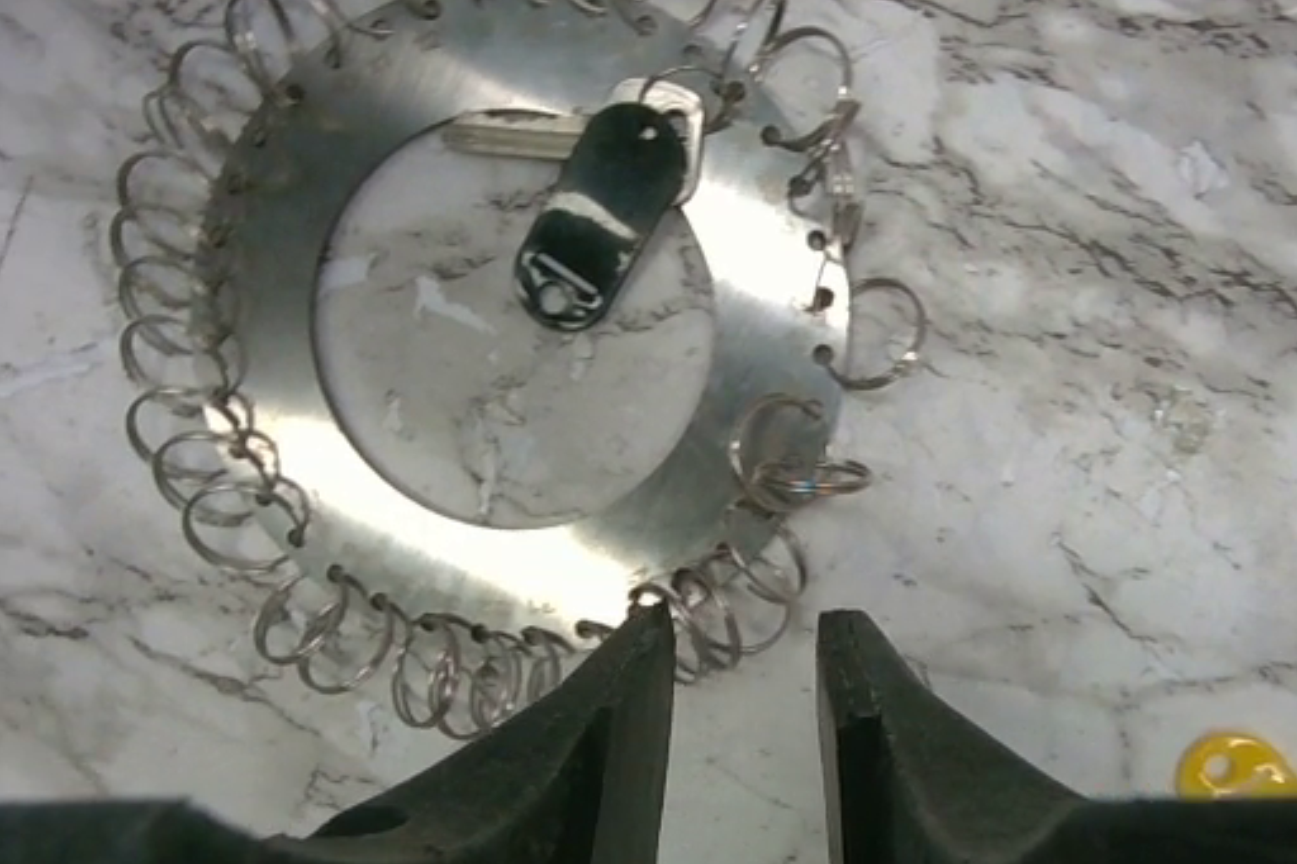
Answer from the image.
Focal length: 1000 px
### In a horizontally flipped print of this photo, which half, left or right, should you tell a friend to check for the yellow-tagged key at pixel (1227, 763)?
left

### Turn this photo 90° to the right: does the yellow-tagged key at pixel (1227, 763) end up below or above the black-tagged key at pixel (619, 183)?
below

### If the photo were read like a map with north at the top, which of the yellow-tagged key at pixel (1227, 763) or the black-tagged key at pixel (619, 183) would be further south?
the yellow-tagged key

